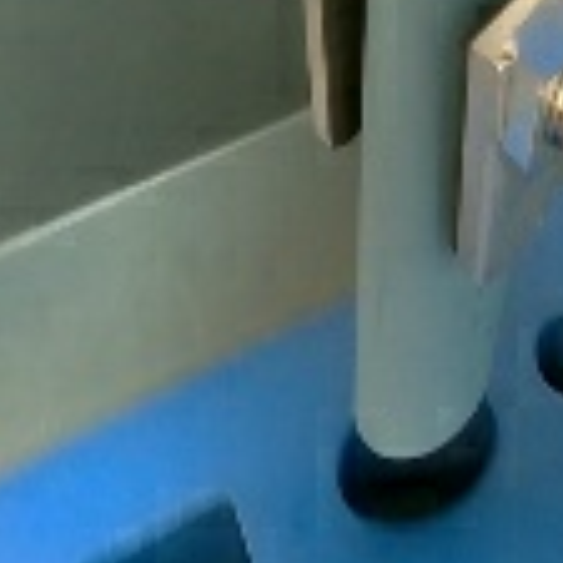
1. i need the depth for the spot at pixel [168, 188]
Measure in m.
Looks like 0.337 metres.
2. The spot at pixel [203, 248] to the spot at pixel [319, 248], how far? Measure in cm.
approx 4.6 centimetres
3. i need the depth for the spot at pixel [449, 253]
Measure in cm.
It's 15.2 centimetres away.
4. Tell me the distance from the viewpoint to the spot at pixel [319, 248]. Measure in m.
Roughly 0.314 metres from the viewpoint.
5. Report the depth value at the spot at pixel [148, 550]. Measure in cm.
Depth: 21.4 centimetres.
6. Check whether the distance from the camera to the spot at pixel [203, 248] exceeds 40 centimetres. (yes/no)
no
